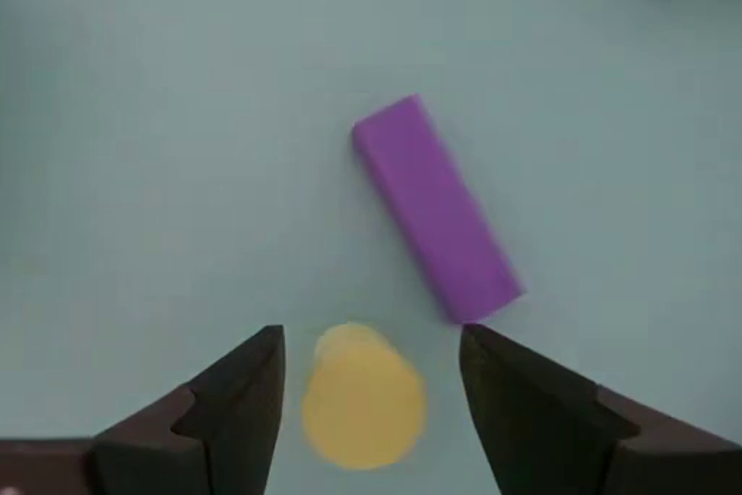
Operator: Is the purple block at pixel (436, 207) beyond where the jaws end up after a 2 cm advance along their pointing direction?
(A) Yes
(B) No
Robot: (A) Yes
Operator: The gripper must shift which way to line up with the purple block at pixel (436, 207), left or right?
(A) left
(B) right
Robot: (B) right
